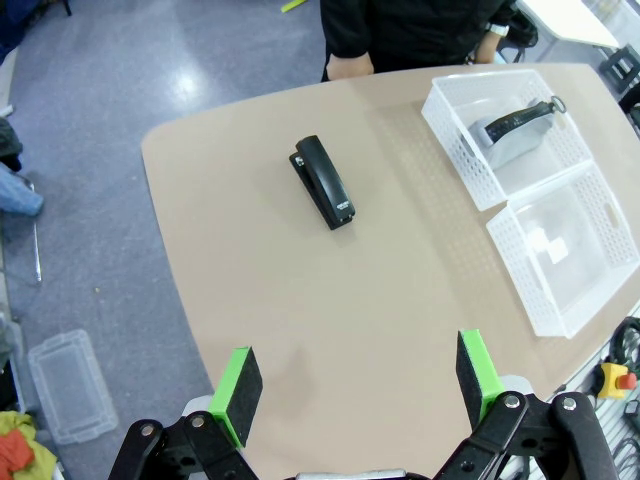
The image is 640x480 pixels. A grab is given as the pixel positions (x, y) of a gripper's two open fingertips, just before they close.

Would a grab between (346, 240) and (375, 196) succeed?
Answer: No

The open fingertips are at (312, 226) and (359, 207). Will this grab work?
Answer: No

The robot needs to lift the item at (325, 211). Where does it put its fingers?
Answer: [[292, 188], [345, 170]]

